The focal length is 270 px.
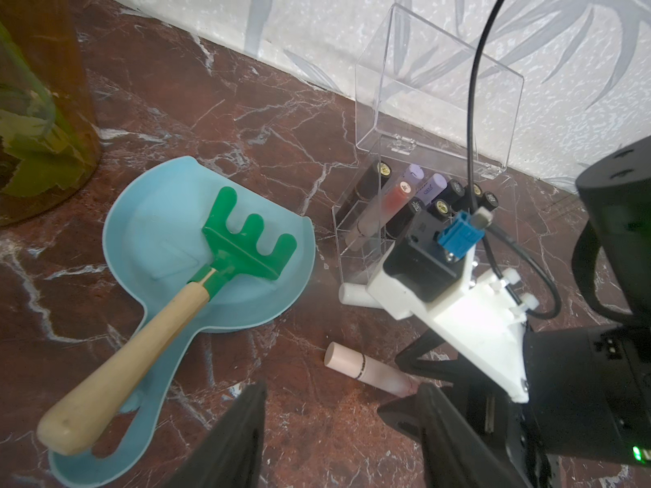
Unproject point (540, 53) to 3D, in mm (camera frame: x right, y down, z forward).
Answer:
(329, -272, 398)

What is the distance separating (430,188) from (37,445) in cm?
31.3

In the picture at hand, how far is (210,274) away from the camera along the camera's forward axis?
191 millimetres

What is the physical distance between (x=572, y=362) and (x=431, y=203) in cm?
15.8

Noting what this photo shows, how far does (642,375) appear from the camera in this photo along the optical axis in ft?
0.347

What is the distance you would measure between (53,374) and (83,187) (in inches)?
4.85

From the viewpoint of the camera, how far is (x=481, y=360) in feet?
0.438

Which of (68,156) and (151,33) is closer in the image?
(68,156)

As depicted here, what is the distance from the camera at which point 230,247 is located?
22.3 centimetres

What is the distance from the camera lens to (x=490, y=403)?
13.7 cm

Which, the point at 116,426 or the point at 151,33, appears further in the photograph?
the point at 151,33

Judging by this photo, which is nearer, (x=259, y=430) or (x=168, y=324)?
(x=259, y=430)

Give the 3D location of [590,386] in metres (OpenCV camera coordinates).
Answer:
(0.119, 0.060, 0.117)

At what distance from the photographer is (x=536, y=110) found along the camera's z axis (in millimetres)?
479

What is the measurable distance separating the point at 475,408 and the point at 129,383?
176 millimetres

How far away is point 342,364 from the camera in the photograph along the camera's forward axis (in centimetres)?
21.7

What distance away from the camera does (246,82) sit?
1.094 feet
